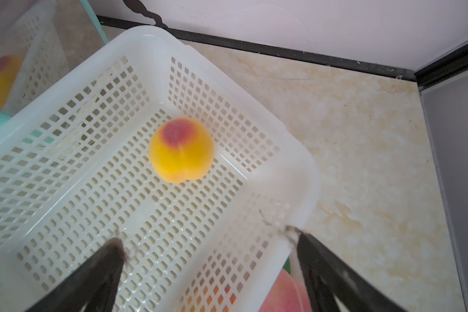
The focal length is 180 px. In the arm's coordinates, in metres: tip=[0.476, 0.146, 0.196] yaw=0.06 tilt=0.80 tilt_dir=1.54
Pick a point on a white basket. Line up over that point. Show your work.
White basket: at (58, 185)
Where the gripper would land: (200, 223)
Offset right in the image ≈ -0.185 m
Offset up in the image ≈ 0.043 m
Image right, in the arm's axes = (cos(yaw), sin(yaw)) = (cos(0.06), sin(0.06)) = (0.998, 0.060)
Image up, in the arm's axes = (-sin(yaw), cos(yaw)) = (-0.060, 0.998)
Move = offset right × image right + offset up × image up = -0.185 × (0.998, 0.060) + 0.043 × (-0.060, 0.998) = (-0.187, 0.032) m
New position = tip + move = (0.476, 0.146) + (-0.187, 0.032) = (0.289, 0.178) m
Length of the move = √((-0.187)² + 0.032²) = 0.190 m
Lined up before the move (within 0.02 m)? 0.190 ≥ 0.02, so no
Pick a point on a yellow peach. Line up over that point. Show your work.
Yellow peach: at (182, 144)
Where the gripper would land: (200, 223)
Offset right in the image ≈ -0.024 m
Offset up in the image ≈ 0.083 m
Image right, in the arm's axes = (cos(yaw), sin(yaw)) = (cos(0.06), sin(0.06)) = (0.998, 0.060)
Image up, in the arm's axes = (-sin(yaw), cos(yaw)) = (-0.060, 0.998)
Move = offset right × image right + offset up × image up = -0.024 × (0.998, 0.060) + 0.083 × (-0.060, 0.998) = (-0.029, 0.081) m
New position = tip + move = (0.476, 0.146) + (-0.029, 0.081) = (0.447, 0.227) m
Length of the move = √((-0.029)² + 0.081²) = 0.086 m
Lined up before the move (within 0.02 m)? 0.086 ≥ 0.02, so no
